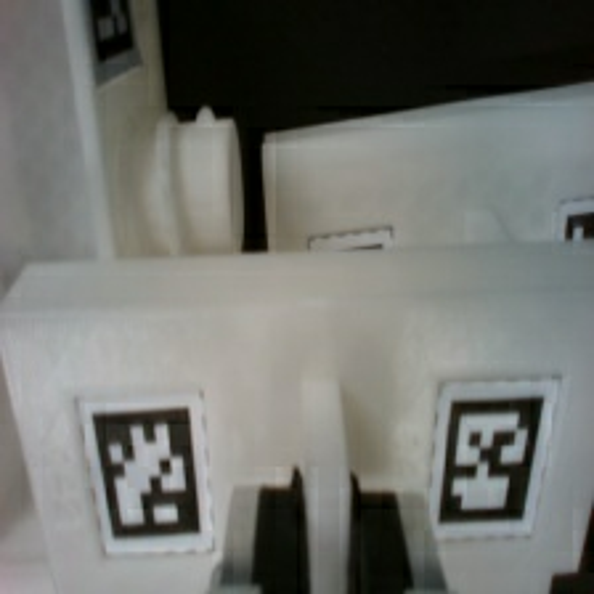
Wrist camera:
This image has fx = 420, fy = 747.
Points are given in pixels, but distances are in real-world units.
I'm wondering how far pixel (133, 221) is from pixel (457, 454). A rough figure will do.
roughly 8 centimetres

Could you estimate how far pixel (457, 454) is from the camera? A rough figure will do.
roughly 8 centimetres

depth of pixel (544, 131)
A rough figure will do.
roughly 12 centimetres

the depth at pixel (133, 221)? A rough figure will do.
roughly 10 centimetres

